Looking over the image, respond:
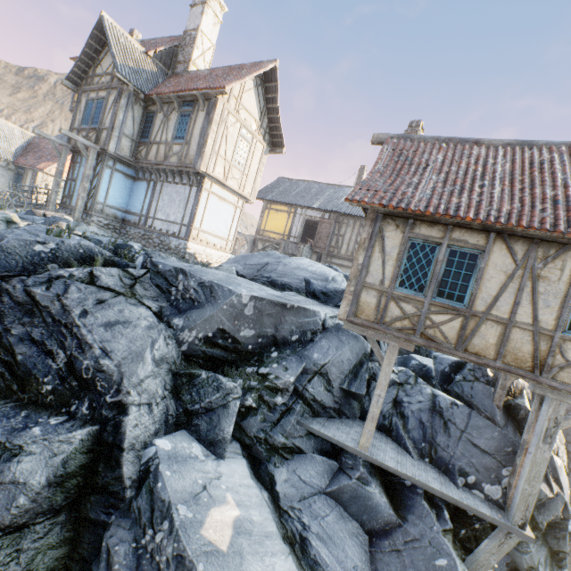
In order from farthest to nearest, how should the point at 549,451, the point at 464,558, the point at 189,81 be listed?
the point at 189,81
the point at 464,558
the point at 549,451

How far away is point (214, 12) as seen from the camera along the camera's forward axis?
52.7ft

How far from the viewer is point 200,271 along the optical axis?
7652 mm

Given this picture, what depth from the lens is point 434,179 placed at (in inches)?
296

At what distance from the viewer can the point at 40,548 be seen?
488 cm

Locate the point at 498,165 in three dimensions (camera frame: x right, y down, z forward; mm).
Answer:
(5549, -3129, 7445)

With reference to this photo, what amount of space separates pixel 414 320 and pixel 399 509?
461 cm

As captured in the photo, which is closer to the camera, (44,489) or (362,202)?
(44,489)

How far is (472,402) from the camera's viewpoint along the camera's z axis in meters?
9.09

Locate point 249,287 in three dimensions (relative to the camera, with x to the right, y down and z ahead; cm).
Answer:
(-104, 6, 823)

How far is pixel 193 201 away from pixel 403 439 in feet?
38.8

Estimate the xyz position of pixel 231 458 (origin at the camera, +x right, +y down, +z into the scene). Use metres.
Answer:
(-1.33, 4.26, 7.04)

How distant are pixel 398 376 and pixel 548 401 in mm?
4568

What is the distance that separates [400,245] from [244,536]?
284 inches

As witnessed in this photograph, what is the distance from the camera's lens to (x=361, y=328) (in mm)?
7449

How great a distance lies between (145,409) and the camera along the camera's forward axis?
6.07 meters

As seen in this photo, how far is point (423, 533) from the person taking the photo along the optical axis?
6355 mm

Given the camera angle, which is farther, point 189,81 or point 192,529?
point 189,81

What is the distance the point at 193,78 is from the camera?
1402 cm

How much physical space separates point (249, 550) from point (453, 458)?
17.6 feet

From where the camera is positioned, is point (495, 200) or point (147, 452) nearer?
point (147, 452)

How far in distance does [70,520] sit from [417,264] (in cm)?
878

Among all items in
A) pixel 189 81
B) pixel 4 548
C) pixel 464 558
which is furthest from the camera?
pixel 189 81
